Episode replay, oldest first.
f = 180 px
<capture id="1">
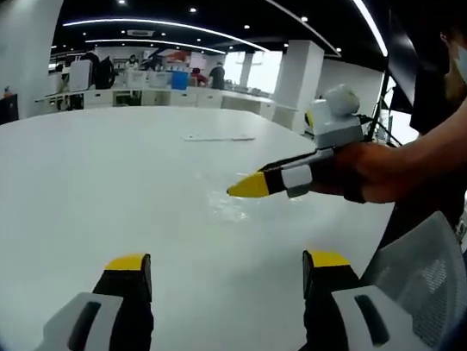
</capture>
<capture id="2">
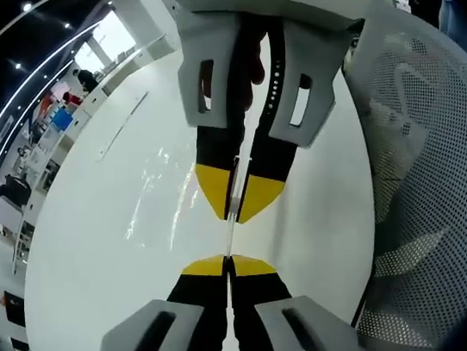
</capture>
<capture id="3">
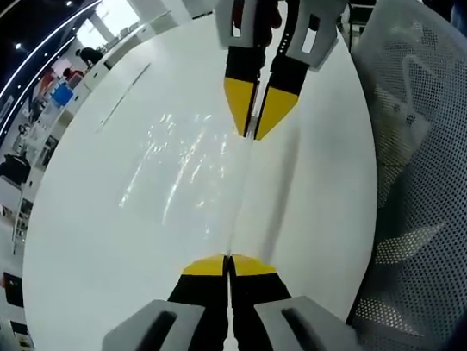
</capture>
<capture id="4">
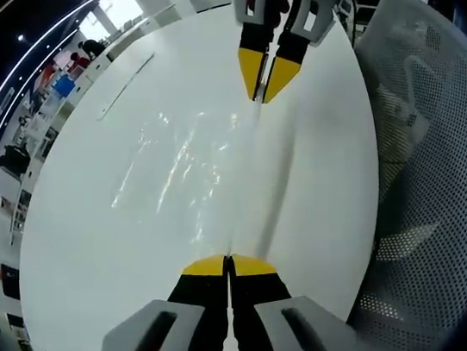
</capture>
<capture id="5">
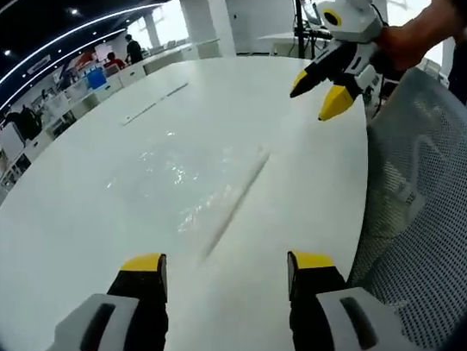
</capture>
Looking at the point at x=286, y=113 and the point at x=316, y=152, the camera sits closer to the point at x=316, y=152.
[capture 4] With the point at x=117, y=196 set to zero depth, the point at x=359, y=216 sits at -0.11 m.
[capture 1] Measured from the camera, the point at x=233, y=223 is 0.29 m away.
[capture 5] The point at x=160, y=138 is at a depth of 0.36 m.
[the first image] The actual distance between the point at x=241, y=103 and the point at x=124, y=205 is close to 2.95 m.
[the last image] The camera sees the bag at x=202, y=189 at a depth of 0.24 m.
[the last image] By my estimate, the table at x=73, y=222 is 0.22 m from the camera.
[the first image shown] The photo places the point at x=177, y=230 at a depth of 0.25 m.
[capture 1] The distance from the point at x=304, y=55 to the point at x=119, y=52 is 5.54 m.
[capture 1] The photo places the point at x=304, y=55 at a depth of 3.55 m.
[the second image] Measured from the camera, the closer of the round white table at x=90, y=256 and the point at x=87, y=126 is the round white table at x=90, y=256.
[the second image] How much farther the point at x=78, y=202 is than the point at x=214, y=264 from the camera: 0.27 m.
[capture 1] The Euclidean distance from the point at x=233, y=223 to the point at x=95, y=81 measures 2.34 m.
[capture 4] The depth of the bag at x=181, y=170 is 0.23 m.
